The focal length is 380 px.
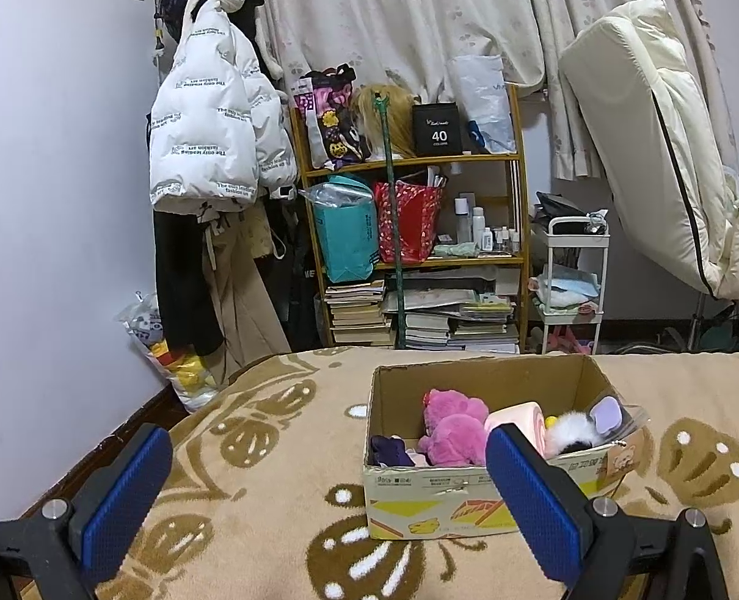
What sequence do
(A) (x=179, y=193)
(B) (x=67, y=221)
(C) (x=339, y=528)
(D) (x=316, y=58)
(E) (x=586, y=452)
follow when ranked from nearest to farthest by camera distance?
(E) (x=586, y=452) < (C) (x=339, y=528) < (A) (x=179, y=193) < (B) (x=67, y=221) < (D) (x=316, y=58)

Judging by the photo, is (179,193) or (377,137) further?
(377,137)

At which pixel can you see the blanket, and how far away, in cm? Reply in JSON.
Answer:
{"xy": [243, 580], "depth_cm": 26.1}

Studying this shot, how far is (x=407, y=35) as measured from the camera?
3.548ft

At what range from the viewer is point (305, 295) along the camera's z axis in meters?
1.319

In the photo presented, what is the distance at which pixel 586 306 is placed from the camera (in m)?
0.964

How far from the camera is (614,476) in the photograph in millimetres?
259

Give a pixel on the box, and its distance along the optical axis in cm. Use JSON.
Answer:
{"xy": [433, 507], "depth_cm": 27.6}

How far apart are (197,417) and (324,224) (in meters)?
0.726

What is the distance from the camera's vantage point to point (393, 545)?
0.986 feet

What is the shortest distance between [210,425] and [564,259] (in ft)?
3.910

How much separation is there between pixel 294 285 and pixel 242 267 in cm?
22.1

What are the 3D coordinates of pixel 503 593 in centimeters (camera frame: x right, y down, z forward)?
(12.4, 24.7, 23.5)

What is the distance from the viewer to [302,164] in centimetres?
111.5

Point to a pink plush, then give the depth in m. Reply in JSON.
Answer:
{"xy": [451, 428], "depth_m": 0.315}

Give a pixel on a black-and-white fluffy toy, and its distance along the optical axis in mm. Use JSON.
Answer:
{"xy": [570, 431], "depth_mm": 287}

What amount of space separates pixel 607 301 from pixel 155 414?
6.064 feet

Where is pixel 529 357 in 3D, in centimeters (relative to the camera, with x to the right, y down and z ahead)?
(17.4, 6.0, 37.9)

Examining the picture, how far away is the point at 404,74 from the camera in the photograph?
116.0 centimetres

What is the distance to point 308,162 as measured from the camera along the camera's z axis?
1136 mm

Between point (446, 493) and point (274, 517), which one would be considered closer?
point (446, 493)

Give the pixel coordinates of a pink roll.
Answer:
(518,423)
